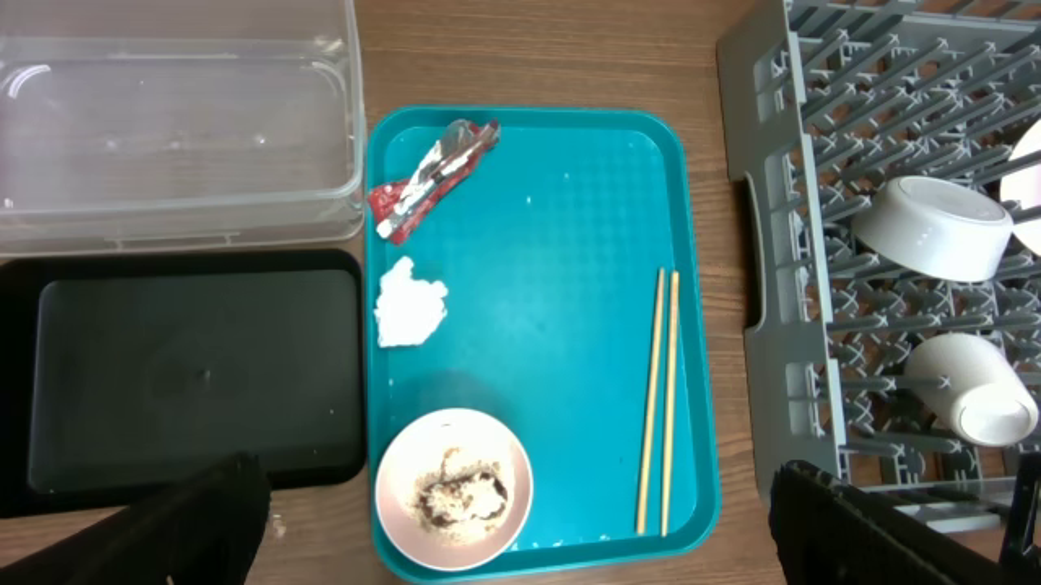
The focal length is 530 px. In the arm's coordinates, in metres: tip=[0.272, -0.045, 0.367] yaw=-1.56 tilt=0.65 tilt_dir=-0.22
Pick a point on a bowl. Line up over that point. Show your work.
Bowl: at (461, 429)
Going straight down, the gripper lands at: (445, 409)
Error right in the image ≈ 0.013 m
Error up in the image ≈ -0.017 m
Image right, in the arm's axes = (cos(yaw), sin(yaw)) = (cos(-1.56), sin(-1.56)) = (0.011, -1.000)
Image up, in the arm's axes = (-sin(yaw), cos(yaw)) = (1.000, 0.011)
Move = error right × image right + error up × image up = 0.013 × (0.011, -1.000) + (-0.017) × (1.000, 0.011) = (-0.017, -0.013) m
New position = tip + move = (0.272, -0.045) + (-0.017, -0.013) = (0.255, -0.058) m
Distance to move = √((-0.017)² + (-0.013)²) = 0.021 m
Lined up before moving (within 0.02 m)? 0.021 ≥ 0.02, so no
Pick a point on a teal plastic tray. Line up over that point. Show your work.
Teal plastic tray: at (550, 236)
Going straight down, the gripper lands at: (445, 409)
Error right in the image ≈ 0.093 m
Error up in the image ≈ 0.158 m
Image right, in the arm's axes = (cos(yaw), sin(yaw)) = (cos(-1.56), sin(-1.56)) = (0.011, -1.000)
Image up, in the arm's axes = (-sin(yaw), cos(yaw)) = (1.000, 0.011)
Move = error right × image right + error up × image up = 0.093 × (0.011, -1.000) + 0.158 × (1.000, 0.011) = (0.159, -0.091) m
New position = tip + move = (0.272, -0.045) + (0.159, -0.091) = (0.431, -0.136) m
Distance to move = √(0.159² + (-0.091)²) = 0.183 m
Lined up before moving (within 0.02 m)? 0.183 ≥ 0.02, so no
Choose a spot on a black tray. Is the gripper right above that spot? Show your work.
Black tray: at (182, 356)
Going straight down, the gripper lands at: (445, 409)
Error right in the image ≈ -0.215 m
Error up in the image ≈ 0.038 m
Image right, in the arm's axes = (cos(yaw), sin(yaw)) = (cos(-1.56), sin(-1.56)) = (0.011, -1.000)
Image up, in the arm's axes = (-sin(yaw), cos(yaw)) = (1.000, 0.011)
Move = error right × image right + error up × image up = -0.215 × (0.011, -1.000) + 0.038 × (1.000, 0.011) = (0.036, 0.215) m
New position = tip + move = (0.272, -0.045) + (0.036, 0.215) = (0.308, 0.170) m
Distance to move = √(0.036² + 0.215²) = 0.218 m
Lined up (within 0.02 m)? 0.218 ≥ 0.02, so no
